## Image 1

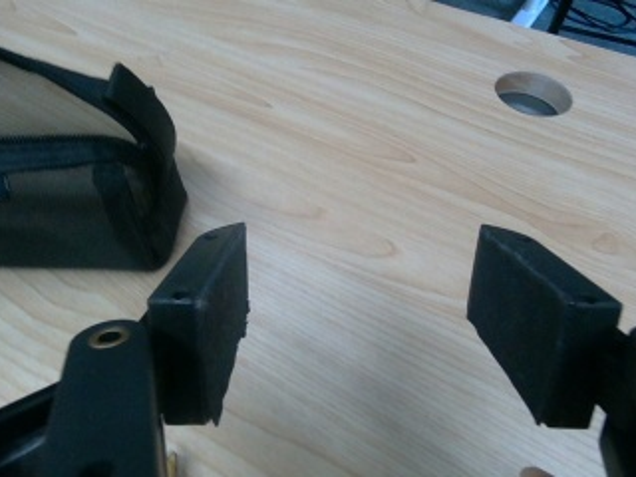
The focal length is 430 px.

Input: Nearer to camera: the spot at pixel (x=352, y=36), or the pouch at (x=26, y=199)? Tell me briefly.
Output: Closer: the pouch at (x=26, y=199)
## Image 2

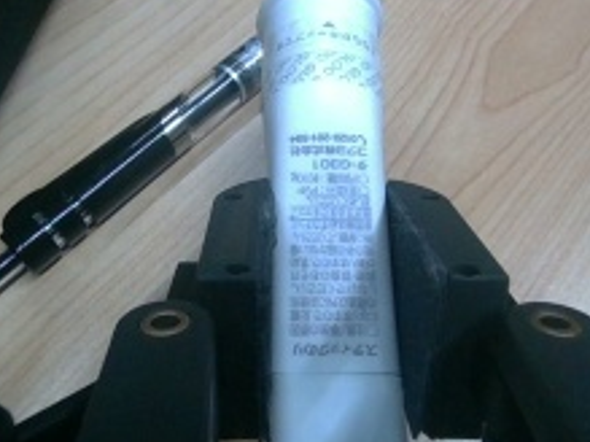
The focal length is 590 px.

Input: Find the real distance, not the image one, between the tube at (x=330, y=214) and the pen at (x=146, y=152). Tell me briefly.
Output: approx 5.9 cm
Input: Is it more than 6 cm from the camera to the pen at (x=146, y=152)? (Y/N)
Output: Y
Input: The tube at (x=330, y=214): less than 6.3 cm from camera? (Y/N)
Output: N
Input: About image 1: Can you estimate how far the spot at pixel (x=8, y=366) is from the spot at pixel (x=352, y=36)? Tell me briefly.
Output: Just about 29.8 cm.
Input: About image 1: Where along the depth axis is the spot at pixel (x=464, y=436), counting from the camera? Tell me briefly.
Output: I'd say 15.9 cm.
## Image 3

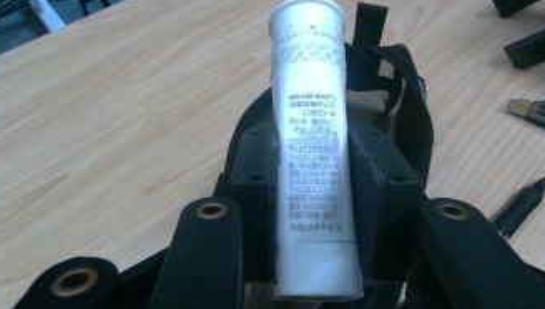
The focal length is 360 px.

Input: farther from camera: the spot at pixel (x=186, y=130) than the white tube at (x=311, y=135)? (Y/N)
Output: Y
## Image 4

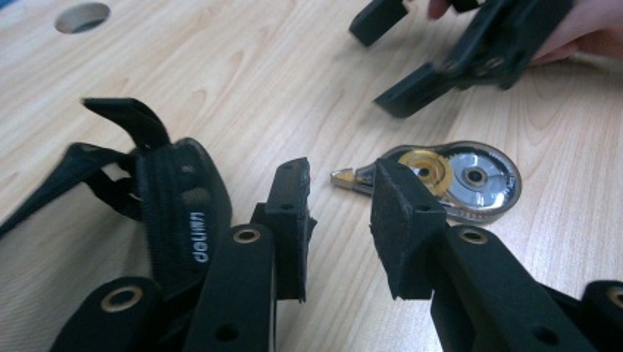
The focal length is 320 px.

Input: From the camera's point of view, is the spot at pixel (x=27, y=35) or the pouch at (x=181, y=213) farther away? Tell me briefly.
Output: the spot at pixel (x=27, y=35)
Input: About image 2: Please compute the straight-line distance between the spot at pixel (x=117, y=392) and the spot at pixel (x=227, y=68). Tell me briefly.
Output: 10.6 cm
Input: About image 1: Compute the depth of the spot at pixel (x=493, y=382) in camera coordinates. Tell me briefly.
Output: Depth: 17.1 cm.
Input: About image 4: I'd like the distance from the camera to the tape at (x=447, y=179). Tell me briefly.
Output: The camera is 17.6 cm from the tape at (x=447, y=179).
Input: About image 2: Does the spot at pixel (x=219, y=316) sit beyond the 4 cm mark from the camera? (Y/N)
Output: Y
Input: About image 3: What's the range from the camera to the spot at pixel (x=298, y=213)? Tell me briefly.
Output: 9.3 cm, roughly.
